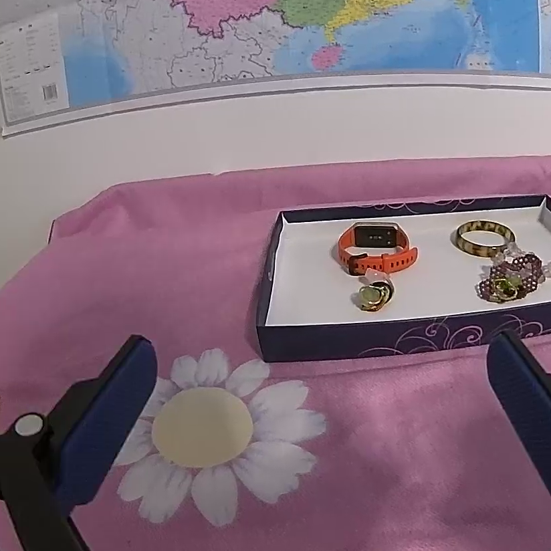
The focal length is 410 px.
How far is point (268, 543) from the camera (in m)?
0.147
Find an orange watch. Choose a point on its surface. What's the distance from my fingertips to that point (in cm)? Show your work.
Where the fingertips would meet: pixel (319, 327), depth ≈ 13.1 cm
Orange watch: pixel (368, 237), depth ≈ 39.5 cm
Forward = object depth - fingertip depth = 39.5 - 13.1 = 26.4 cm
Right of the fingertips ≈ 4.6 cm
Down from the fingertips ≈ -1.8 cm
Distance = √(forward² + right² + down²) = √(26.4² + 4.6² + (-1.8)²) = 26.9 cm
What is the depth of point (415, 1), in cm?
43.1
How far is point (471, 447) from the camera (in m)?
0.190
